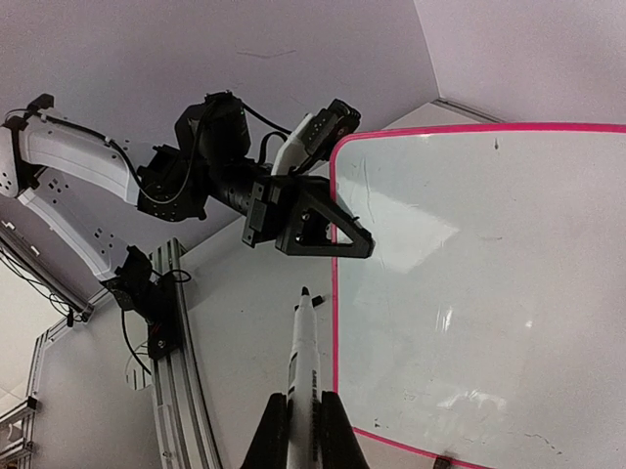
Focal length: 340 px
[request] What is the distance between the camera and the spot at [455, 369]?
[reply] Its depth is about 24.9 cm.
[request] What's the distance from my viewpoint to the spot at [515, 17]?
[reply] The spot at [515, 17] sits about 42.6 cm away.
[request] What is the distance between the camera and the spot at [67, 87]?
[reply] The camera is 47.2 cm from the spot at [67, 87].
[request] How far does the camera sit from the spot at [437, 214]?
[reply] 24.1 cm from the camera.
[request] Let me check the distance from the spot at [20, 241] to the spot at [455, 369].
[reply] They're about 82.9 cm apart.
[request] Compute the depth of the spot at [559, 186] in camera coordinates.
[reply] Maybe 17.5 cm.
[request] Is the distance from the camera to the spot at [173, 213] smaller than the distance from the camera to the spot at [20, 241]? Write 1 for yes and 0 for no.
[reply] 1
